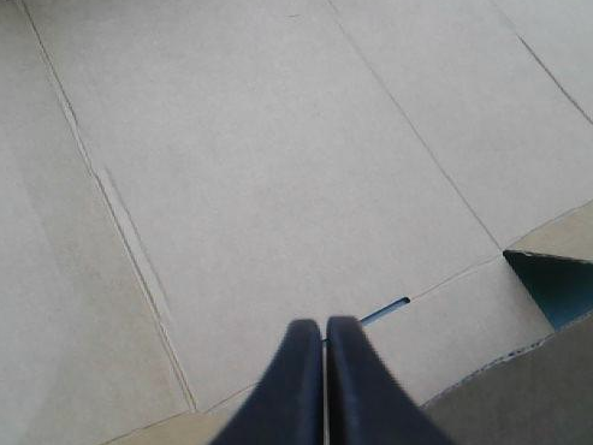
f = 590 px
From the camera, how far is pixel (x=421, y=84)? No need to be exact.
The depth is 14 in.
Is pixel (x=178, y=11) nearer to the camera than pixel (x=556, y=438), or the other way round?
Pixel (x=556, y=438) sits closer.
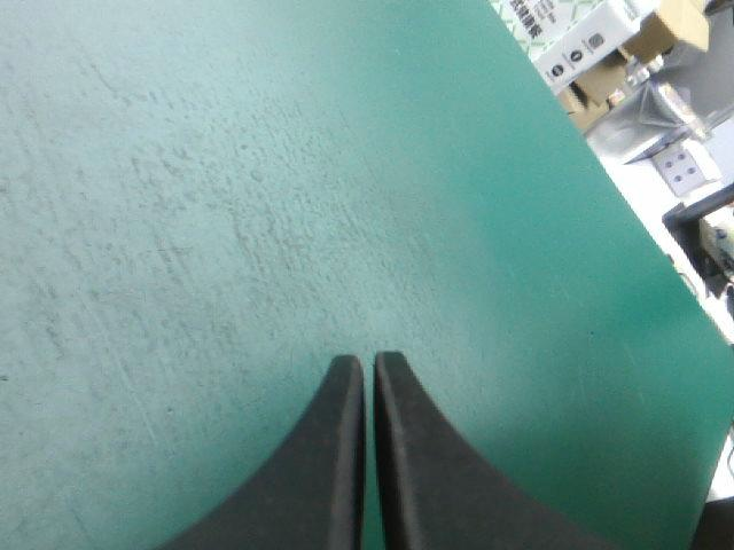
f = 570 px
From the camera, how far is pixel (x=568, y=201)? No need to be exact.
The depth is 26 in.
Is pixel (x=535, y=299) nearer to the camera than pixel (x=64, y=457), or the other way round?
Pixel (x=64, y=457) sits closer.
